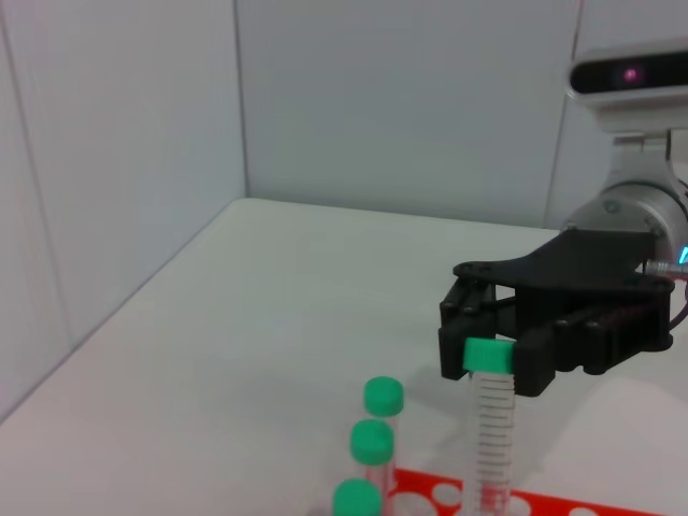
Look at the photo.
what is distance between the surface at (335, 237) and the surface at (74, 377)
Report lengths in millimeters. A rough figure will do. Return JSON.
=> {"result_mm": 329}
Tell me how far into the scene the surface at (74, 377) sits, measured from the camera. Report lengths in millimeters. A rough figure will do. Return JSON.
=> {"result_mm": 511}
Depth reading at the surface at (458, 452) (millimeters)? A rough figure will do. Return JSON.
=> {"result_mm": 455}
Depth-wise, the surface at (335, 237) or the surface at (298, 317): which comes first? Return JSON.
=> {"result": "surface at (298, 317)"}
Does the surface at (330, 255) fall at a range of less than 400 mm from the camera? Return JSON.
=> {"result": false}
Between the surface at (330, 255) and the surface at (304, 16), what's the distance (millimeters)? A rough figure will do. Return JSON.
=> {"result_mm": 271}
